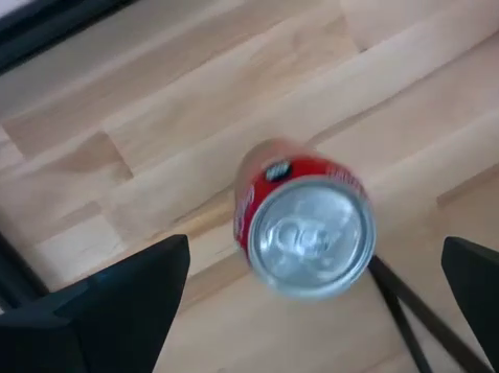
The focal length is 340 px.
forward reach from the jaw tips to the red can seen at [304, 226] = 2.2 centimeters.
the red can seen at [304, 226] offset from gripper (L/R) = Left 0.3 centimeters.
